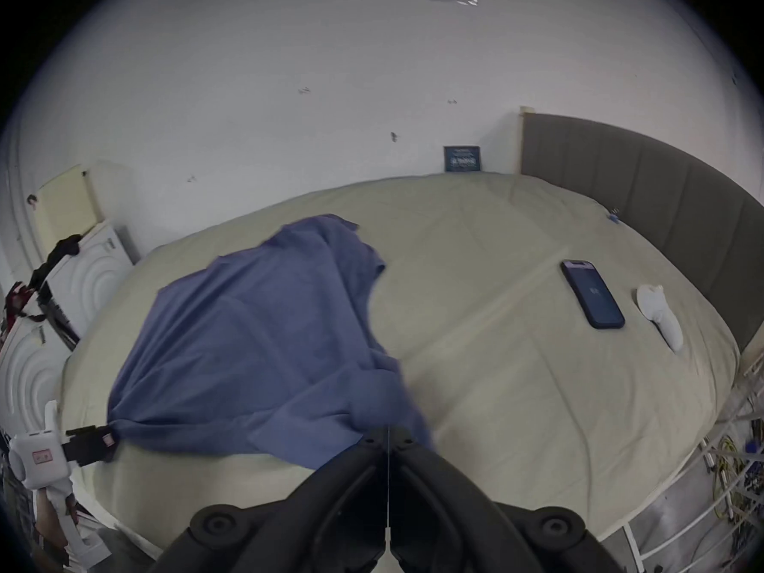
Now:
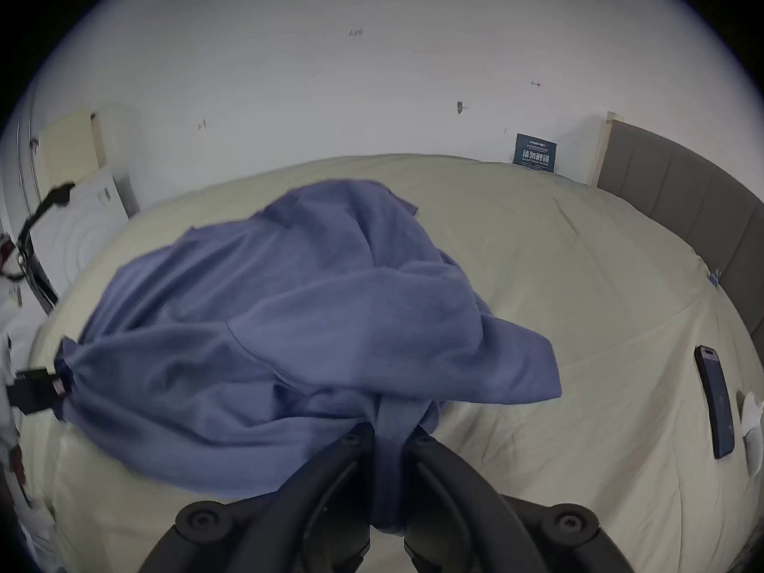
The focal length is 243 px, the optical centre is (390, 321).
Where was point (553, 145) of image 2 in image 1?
[476, 148]
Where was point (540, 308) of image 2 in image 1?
[417, 261]
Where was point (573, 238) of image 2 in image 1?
[459, 220]
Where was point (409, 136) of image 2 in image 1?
[358, 167]
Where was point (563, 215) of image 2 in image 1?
[461, 206]
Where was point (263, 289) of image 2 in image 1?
[280, 277]
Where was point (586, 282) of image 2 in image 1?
[455, 243]
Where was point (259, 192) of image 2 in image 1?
[255, 229]
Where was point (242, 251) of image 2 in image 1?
[263, 264]
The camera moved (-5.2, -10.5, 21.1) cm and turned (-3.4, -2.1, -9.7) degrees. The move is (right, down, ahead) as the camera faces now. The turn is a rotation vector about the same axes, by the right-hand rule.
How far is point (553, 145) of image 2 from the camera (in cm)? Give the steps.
In image 1: (476, 148)
Lens distortion: too large to triangulate
Estimated depth: about 62.1 cm
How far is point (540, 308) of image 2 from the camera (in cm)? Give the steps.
In image 1: (417, 261)
Lens distortion: too large to triangulate
Estimated depth: about 18.7 cm
